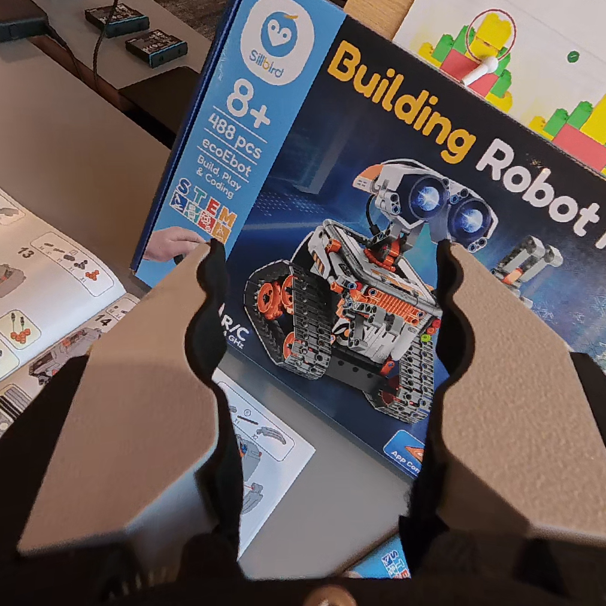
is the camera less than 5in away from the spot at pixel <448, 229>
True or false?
False
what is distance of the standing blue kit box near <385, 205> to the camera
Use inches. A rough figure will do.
11in
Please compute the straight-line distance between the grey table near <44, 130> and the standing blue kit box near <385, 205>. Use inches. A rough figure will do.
14in
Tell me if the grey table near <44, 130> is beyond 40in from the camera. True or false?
False
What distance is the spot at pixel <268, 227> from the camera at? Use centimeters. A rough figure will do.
31cm
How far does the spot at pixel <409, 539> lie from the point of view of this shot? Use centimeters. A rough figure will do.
33cm
